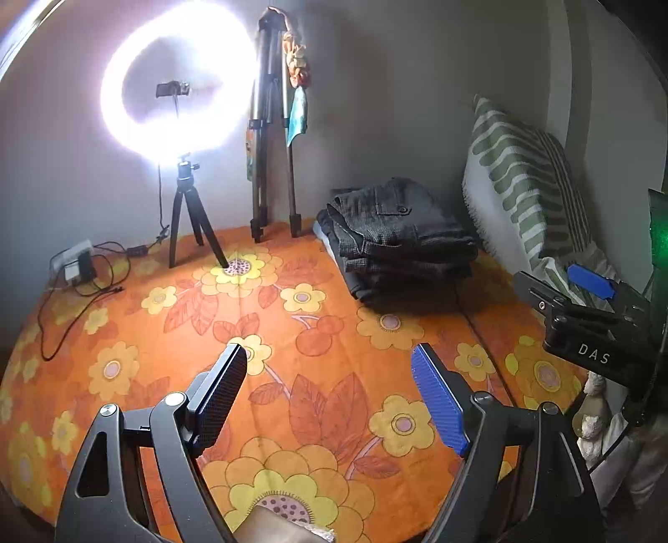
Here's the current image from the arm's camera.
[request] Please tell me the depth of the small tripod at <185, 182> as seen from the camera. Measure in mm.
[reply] 366 millimeters
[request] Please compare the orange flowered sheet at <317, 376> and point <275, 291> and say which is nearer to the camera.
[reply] the orange flowered sheet at <317, 376>
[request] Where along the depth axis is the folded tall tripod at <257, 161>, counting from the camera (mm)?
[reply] 447 millimeters
